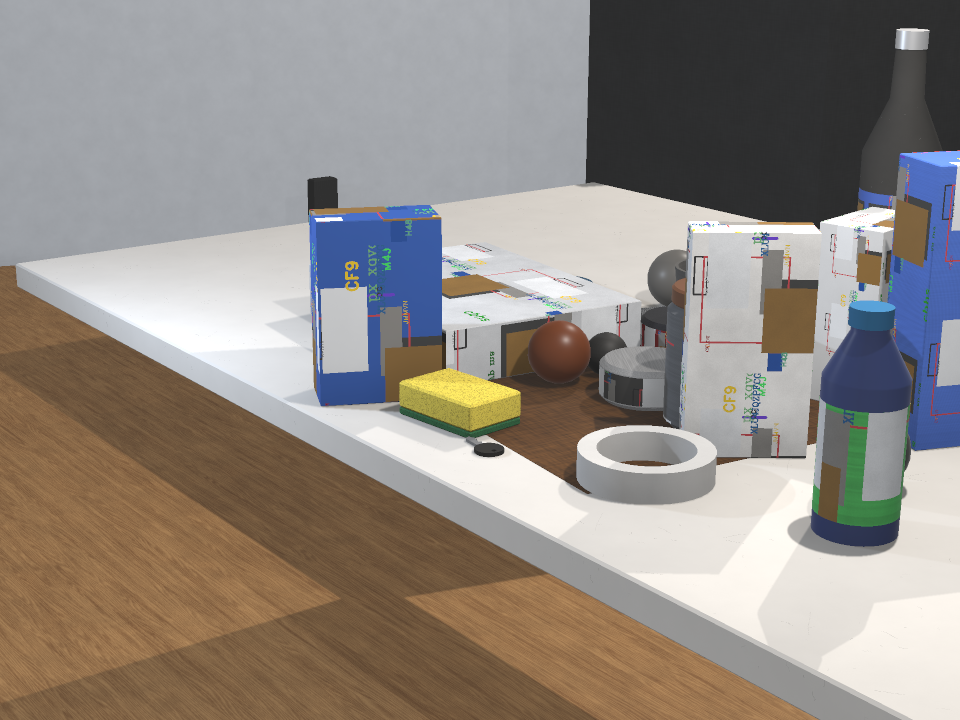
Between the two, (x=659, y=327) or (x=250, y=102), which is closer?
(x=659, y=327)

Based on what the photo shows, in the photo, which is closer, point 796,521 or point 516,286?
point 796,521

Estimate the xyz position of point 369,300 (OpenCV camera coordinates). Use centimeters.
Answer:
(-9.4, -5.0, 131.5)

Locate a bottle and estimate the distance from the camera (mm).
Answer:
[862,433], 1034 mm

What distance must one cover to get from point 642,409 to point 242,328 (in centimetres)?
45.6

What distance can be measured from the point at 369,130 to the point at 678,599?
3.774m

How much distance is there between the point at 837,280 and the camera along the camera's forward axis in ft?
4.313

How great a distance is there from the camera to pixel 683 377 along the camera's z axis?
4.006 ft

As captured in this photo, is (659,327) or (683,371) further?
(659,327)

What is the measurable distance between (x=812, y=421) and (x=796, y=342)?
5.31 inches

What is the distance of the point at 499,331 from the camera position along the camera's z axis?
1398 millimetres

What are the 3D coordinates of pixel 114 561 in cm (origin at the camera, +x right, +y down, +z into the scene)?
(-59.2, 32.6, 251.5)

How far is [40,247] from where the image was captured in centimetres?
446.1

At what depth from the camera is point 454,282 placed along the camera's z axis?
153.6 centimetres

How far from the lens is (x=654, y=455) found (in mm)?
1210

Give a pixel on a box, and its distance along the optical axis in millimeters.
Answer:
[749,336], 1189 millimeters

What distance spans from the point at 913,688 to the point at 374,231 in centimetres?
61.5

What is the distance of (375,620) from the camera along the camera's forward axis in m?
2.318

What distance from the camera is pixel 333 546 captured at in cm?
257.6
